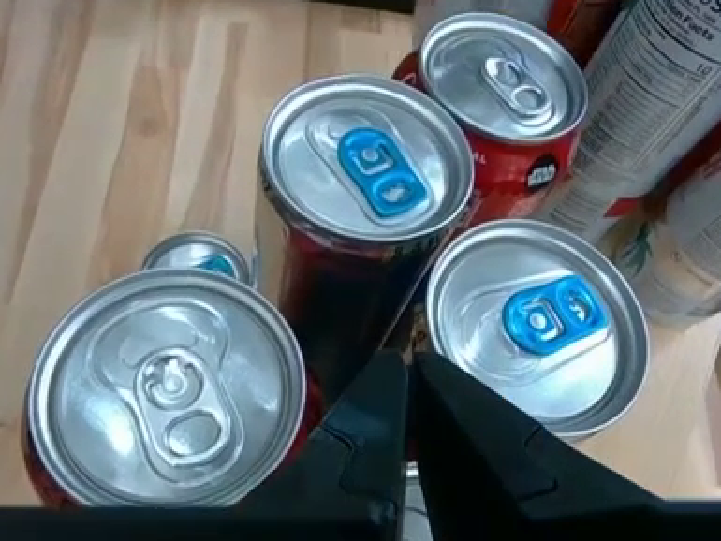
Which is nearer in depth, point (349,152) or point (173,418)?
Point (173,418)
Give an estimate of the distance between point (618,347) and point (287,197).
Around 8.2 centimetres
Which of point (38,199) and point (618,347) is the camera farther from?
Point (38,199)
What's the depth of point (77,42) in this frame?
Around 51.7 centimetres
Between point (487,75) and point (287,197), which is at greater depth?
Point (487,75)
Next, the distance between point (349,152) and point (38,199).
Around 37.1 centimetres
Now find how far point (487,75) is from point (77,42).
Around 45.2 centimetres
